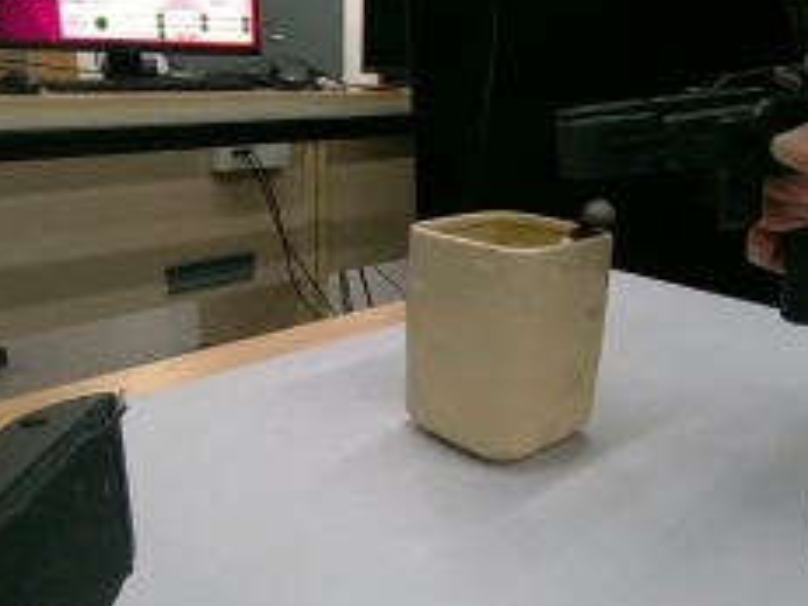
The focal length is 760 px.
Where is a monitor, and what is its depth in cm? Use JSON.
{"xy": [141, 5], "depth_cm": 165.0}
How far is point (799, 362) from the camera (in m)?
0.518
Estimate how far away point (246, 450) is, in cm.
39.1
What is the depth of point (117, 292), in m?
1.509
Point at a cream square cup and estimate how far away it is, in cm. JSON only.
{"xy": [508, 281], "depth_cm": 33.8}
